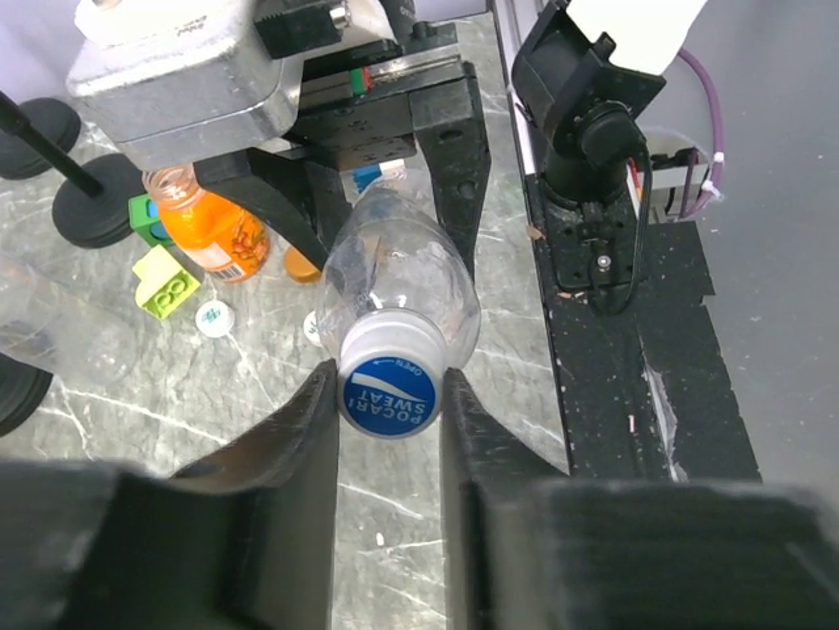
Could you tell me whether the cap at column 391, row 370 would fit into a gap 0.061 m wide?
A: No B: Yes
B: Yes
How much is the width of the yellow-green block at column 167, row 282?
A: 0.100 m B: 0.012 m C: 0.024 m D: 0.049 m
D: 0.049 m
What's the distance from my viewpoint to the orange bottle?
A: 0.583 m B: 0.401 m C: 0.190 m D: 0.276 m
B: 0.401 m
